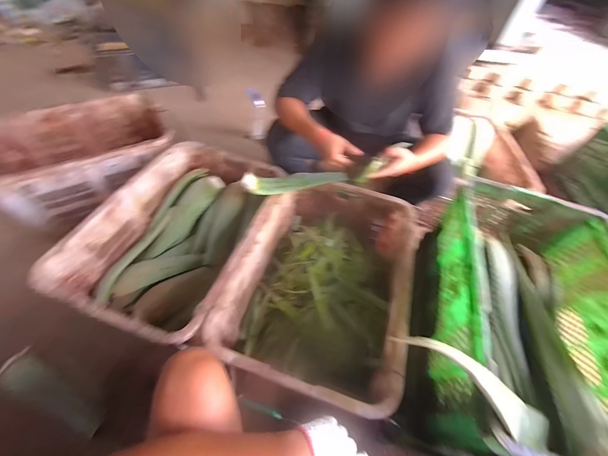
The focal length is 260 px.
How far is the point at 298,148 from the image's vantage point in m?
1.067

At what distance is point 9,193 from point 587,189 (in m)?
2.412

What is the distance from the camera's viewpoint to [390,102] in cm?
93.0

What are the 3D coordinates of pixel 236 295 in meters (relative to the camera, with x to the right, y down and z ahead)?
(-0.192, 0.190, 0.731)

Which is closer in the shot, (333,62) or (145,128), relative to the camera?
(333,62)

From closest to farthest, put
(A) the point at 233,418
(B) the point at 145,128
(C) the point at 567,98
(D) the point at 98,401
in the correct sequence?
(A) the point at 233,418, (D) the point at 98,401, (B) the point at 145,128, (C) the point at 567,98

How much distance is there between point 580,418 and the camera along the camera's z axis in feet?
1.784

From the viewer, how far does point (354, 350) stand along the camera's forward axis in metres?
0.725

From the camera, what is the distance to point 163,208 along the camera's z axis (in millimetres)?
1011

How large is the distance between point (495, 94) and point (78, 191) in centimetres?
252.3

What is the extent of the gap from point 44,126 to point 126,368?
112.7cm

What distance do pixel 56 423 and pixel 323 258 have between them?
1481 millimetres

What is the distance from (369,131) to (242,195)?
0.584m

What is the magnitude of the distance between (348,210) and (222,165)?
0.569 metres

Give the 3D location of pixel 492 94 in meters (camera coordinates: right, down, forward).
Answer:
(1.334, -0.948, 1.838)

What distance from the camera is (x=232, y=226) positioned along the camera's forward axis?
972 mm

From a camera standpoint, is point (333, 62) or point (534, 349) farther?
point (333, 62)

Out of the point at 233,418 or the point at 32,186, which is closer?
the point at 233,418

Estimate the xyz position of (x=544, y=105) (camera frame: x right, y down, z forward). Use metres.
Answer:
(1.688, -0.859, 1.822)

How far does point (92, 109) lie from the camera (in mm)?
1202

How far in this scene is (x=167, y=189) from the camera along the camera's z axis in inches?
40.53

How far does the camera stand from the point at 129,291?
852mm

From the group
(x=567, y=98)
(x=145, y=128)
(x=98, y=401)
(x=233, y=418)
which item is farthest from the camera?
(x=567, y=98)
